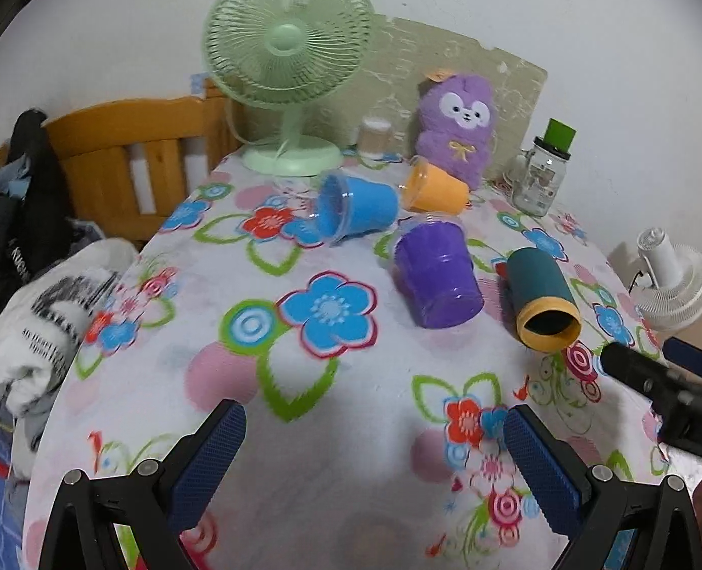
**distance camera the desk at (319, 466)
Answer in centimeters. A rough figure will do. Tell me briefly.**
The distance between the lens and the desk at (319, 466) is 17 centimeters.

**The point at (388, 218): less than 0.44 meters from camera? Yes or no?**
Yes.

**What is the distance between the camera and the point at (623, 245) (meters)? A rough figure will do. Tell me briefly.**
From the viewpoint of this photo, the point at (623, 245) is 0.67 meters away.

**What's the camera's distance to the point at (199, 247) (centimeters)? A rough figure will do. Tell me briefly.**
The distance between the lens and the point at (199, 247) is 31 centimeters.

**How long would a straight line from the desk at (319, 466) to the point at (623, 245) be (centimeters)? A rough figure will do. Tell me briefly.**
The Euclidean distance from the desk at (319, 466) to the point at (623, 245) measures 101 centimeters.

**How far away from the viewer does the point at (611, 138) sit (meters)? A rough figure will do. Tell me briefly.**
The distance between the lens and the point at (611, 138) is 0.48 meters.

